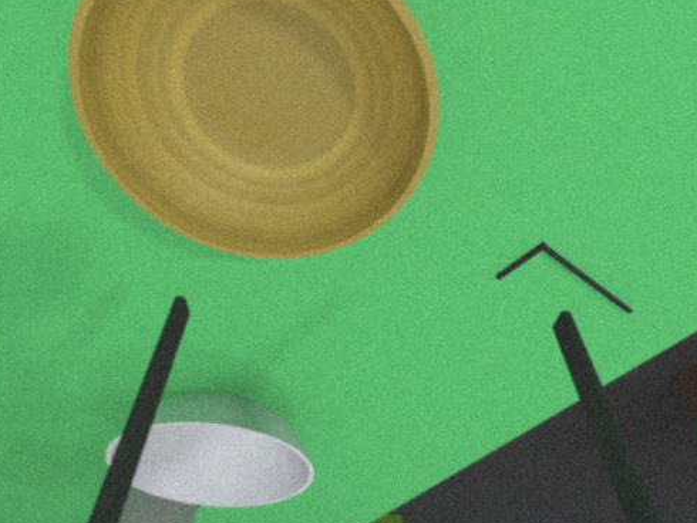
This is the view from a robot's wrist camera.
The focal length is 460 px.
Checking: how far is the hex key seen at (x=565, y=265) from my camera right now? Give it in cm. No need to be exact. Spell it out.

twenty-three centimetres

Camera-to-bowl seen at (x=256, y=108) range? Give it in cm. No need to be exact. Spell it out.

seventeen centimetres

How far away from the viewer does the spot at pixel (x=549, y=481) sit? Give it in cm. No need to be exact. Spell it out.

two hundred eight centimetres

What's the distance from my viewpoint to the spot at pixel (x=16, y=475)? Give it in cm. No need to be exact. Spell it out.

forty-three centimetres

How far do you reckon the hex key seen at (x=565, y=265) is from the bowl seen at (x=256, y=108)? Give it in cm. No need to be exact. Spell it out.

seventeen centimetres

Taking 10 centimetres as the threshold, is the spot at pixel (x=50, y=337) beyond it from the camera? Answer yes or no.

yes

